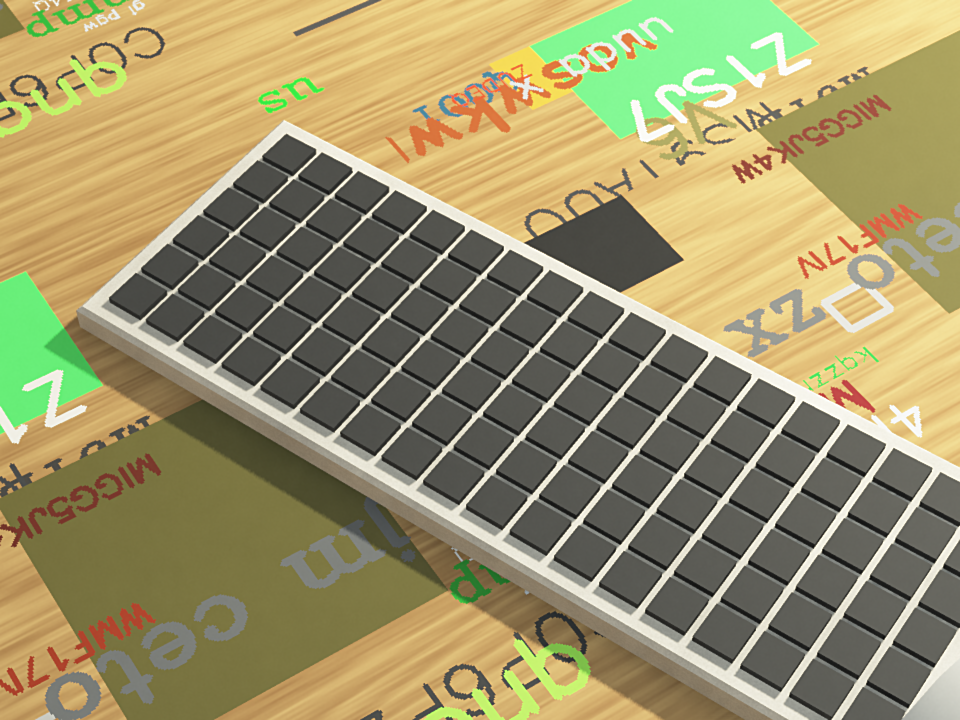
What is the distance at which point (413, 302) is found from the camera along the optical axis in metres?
0.770

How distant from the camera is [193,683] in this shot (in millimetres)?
683

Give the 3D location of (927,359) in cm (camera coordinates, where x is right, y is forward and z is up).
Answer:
(17.5, 77.3, 0.0)

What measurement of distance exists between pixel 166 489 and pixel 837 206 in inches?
11.91

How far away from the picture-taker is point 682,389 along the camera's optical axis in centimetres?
74.6

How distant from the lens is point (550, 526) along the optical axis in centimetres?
70.4

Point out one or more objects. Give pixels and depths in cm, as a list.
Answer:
- keyboard (556, 433): 73.0 cm

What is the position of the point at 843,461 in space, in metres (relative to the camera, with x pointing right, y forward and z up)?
(0.133, 0.722, -0.037)

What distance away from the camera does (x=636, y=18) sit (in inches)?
35.39

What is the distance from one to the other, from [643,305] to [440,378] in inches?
3.49

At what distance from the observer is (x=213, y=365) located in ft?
2.473

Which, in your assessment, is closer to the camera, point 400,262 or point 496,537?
point 496,537

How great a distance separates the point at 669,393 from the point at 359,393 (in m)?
0.116

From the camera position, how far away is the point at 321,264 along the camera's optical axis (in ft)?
2.566

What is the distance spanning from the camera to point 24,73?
0.876m

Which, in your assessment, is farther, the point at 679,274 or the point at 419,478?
the point at 679,274

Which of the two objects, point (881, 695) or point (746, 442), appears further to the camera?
point (746, 442)

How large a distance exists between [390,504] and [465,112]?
21.3cm
